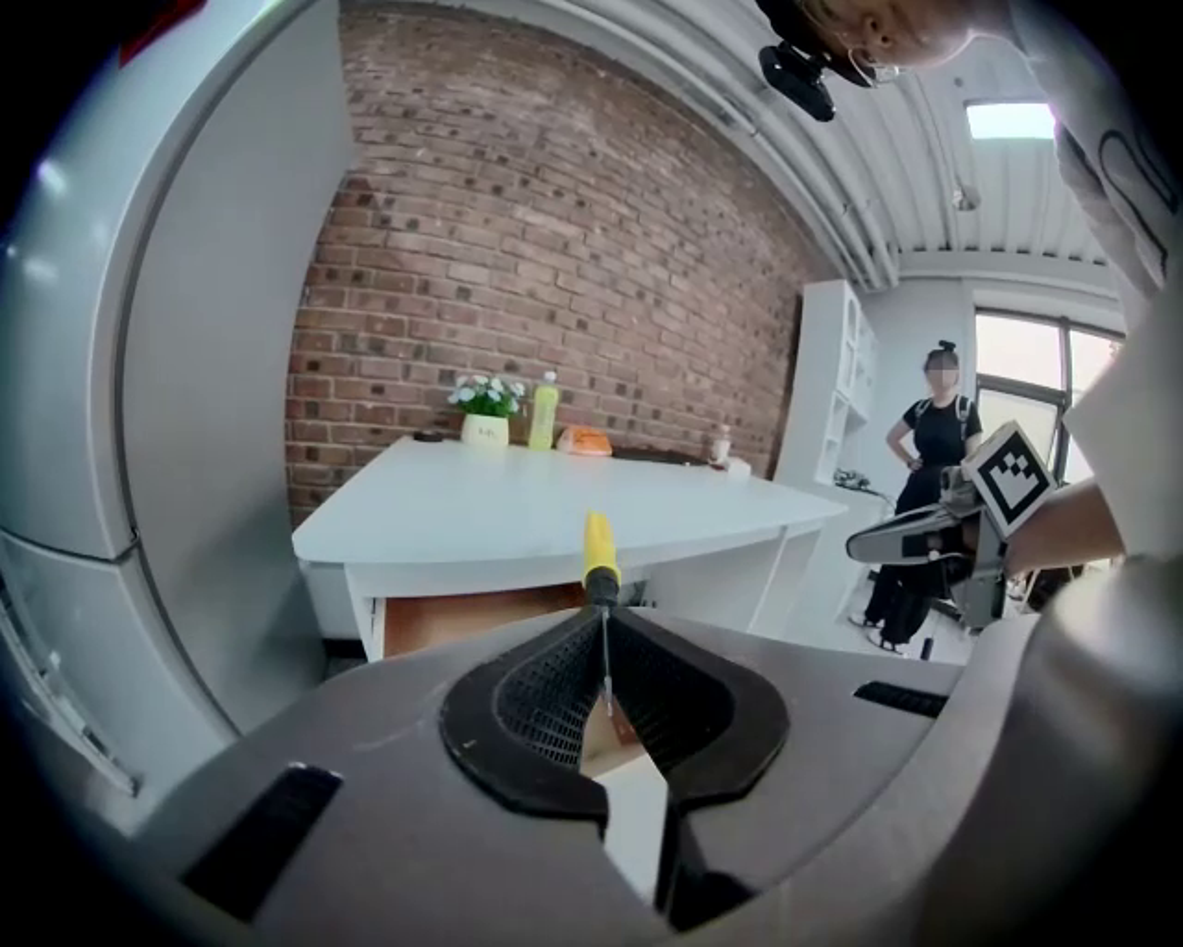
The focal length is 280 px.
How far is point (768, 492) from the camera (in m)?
0.747
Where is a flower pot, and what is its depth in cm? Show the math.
Pixel: (487, 431)
Endpoints: (462, 428), (506, 433)
Apparent size = √((506 − 462)² + (433 − 428)²) = 44 px
Real size ≈ 11.3 cm
Depth = focal length × real size / apparent size = 280 × 11.3 / 44 = 71.9 cm
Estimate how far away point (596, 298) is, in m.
0.816
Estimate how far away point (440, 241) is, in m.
0.566
